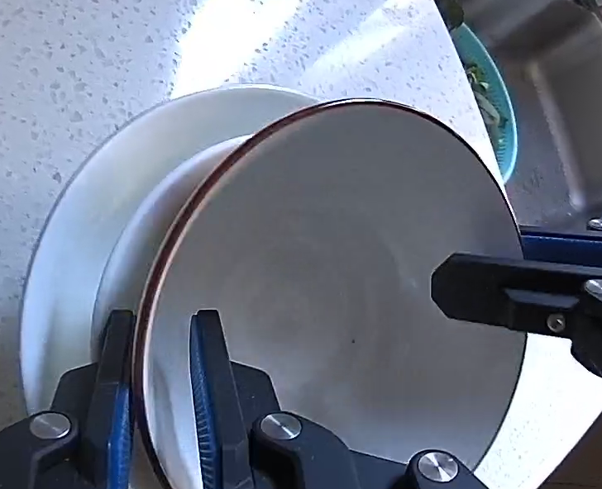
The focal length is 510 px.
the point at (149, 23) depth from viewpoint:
23.2 cm
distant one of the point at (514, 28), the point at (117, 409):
the point at (514, 28)
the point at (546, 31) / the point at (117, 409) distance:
106.9 cm
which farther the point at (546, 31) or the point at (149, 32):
the point at (546, 31)
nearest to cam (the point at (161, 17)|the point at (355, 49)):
the point at (161, 17)
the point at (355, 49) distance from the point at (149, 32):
14.1 cm
